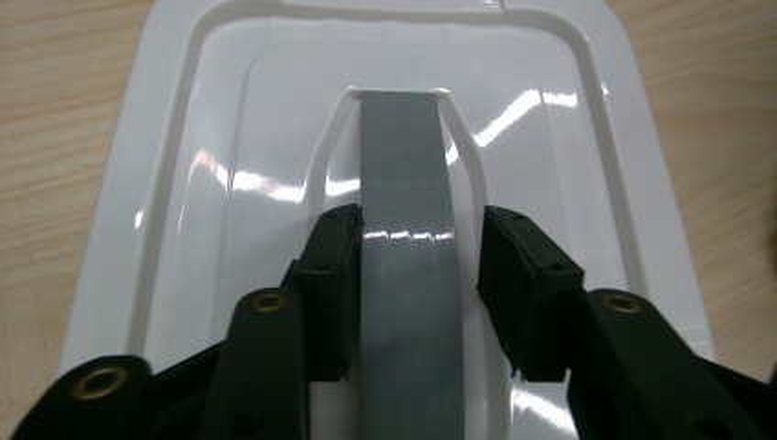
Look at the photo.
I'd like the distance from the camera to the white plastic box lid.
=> 136 millimetres.
